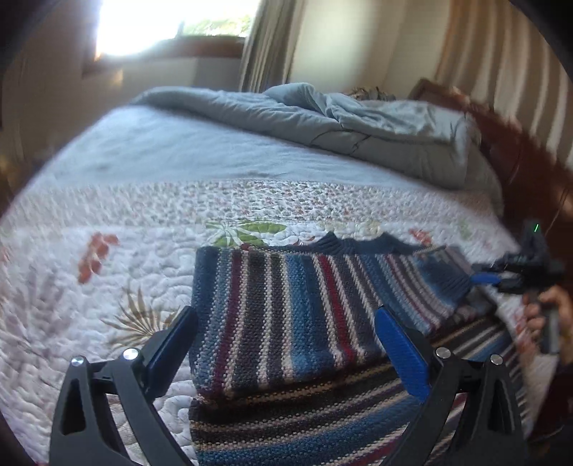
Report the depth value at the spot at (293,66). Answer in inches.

About 50.1 in from the camera.

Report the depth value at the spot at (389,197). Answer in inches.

About 20.8 in from the camera.

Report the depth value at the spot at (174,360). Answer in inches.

About 3.0 in from the camera.

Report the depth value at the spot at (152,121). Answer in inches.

About 27.0 in from the camera.

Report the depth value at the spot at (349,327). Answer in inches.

About 8.1 in from the camera.

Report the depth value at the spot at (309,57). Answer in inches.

About 49.5 in from the camera.

